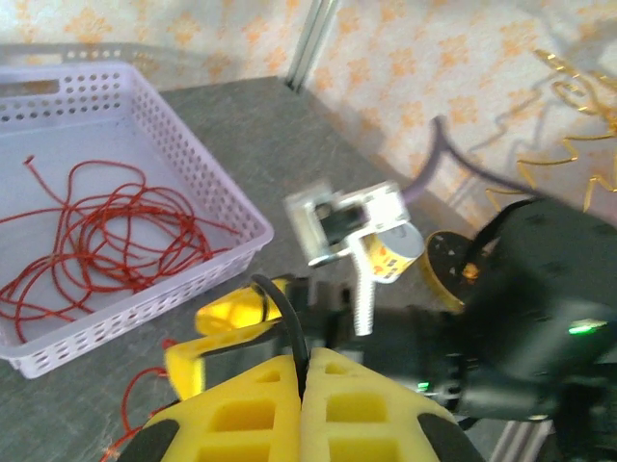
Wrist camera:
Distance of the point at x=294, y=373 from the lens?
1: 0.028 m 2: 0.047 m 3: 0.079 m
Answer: 3
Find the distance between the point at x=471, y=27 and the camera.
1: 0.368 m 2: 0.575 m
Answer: 2
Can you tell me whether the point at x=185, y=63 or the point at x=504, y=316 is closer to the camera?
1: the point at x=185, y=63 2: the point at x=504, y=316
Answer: 2
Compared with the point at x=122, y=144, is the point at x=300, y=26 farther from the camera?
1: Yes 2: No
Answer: 1
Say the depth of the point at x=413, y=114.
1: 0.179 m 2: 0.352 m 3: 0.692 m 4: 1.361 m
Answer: 3
